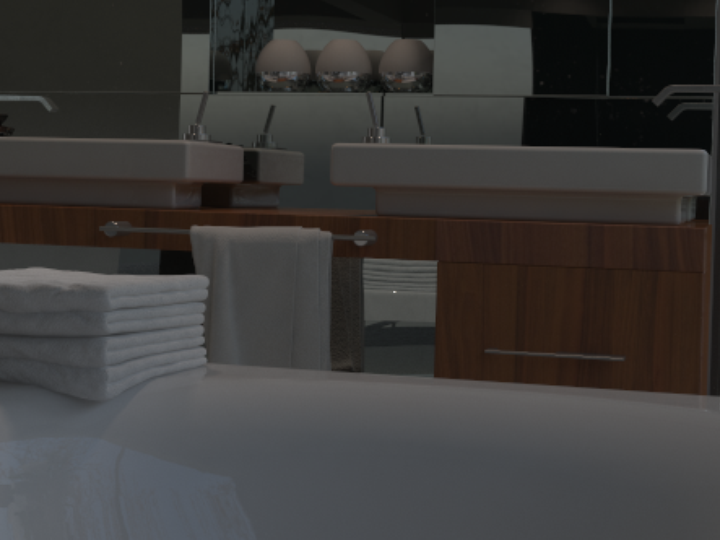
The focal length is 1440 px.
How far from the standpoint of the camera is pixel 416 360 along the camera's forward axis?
9.55ft

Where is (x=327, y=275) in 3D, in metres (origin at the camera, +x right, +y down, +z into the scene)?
(-0.06, 0.01, 2.82)

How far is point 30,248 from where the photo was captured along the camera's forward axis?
10.3ft

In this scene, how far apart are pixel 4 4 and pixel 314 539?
7.22 feet

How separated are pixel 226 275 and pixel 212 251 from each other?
0.06 metres

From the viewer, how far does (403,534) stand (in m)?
1.80

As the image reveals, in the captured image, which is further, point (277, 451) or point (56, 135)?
point (56, 135)

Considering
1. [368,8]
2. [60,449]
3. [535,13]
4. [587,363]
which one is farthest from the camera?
[368,8]

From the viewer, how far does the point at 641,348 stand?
2746 mm

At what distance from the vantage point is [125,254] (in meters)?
3.07

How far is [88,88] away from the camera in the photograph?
3.51 m

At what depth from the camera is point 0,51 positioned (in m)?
3.59

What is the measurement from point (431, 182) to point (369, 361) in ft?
1.26

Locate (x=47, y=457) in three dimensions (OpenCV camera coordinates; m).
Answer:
(-0.37, 0.22, 1.71)

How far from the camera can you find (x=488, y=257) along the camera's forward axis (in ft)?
9.23

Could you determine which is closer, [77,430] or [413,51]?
[77,430]

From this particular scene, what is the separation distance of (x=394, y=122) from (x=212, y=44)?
1.61 feet

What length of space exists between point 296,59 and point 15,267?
837 mm

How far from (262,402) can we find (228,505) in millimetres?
143

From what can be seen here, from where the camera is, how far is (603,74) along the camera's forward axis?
3.18m

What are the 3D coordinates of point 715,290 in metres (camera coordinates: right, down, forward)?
(0.78, 0.04, 3.17)

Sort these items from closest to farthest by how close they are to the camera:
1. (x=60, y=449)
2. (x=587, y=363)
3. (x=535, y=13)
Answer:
(x=60, y=449) → (x=587, y=363) → (x=535, y=13)

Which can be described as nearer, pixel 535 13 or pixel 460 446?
pixel 460 446
